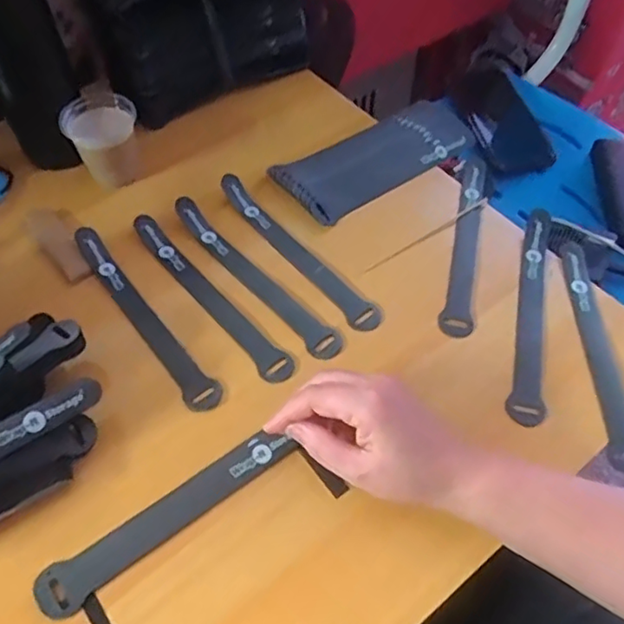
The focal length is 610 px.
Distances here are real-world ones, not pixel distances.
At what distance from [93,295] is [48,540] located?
0.658 feet

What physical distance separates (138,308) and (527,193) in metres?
0.484

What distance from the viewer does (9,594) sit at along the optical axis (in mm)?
366

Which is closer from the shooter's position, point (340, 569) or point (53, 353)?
point (340, 569)

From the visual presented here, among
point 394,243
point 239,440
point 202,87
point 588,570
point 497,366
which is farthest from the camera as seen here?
point 202,87

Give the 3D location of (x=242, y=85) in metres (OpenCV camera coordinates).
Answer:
(-0.080, -0.260, 0.695)

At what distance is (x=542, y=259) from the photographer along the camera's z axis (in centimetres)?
53.0

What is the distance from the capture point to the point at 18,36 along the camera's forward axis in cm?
53.9

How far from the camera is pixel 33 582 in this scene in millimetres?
369

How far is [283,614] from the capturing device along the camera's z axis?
0.365 metres

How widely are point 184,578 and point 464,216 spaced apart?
0.387 meters

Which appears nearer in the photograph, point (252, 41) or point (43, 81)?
point (43, 81)

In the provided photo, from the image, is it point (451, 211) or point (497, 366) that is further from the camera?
point (451, 211)

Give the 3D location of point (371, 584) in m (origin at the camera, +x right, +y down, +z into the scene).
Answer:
(0.036, 0.167, 0.371)

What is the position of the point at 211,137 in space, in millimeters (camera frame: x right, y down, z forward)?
(-112, -196, 678)

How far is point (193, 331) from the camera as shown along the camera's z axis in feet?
1.578

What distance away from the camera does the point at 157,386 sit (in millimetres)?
459

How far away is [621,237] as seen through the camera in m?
0.656

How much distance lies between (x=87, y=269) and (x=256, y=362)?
177 mm

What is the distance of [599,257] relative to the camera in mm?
634

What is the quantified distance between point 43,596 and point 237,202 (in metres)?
0.353

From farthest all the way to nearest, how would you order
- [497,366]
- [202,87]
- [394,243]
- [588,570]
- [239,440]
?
[202,87] > [394,243] > [497,366] > [239,440] > [588,570]

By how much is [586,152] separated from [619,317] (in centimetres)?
36.2
